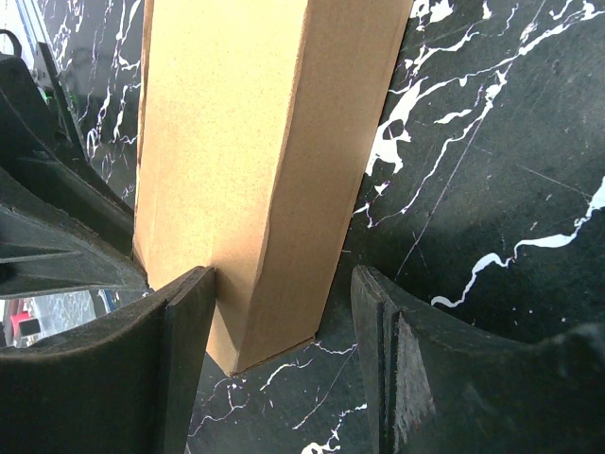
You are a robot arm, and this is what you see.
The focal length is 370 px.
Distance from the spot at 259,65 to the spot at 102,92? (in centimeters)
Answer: Best guess: 30.0 cm.
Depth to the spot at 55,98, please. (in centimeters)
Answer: Roughly 42.9 cm from the viewpoint.
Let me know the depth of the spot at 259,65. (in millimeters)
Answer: That's 114 mm.
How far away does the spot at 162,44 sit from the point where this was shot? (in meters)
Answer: It's 0.152 m away.
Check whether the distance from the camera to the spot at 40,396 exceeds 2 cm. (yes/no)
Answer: Yes
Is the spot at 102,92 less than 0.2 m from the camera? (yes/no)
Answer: No
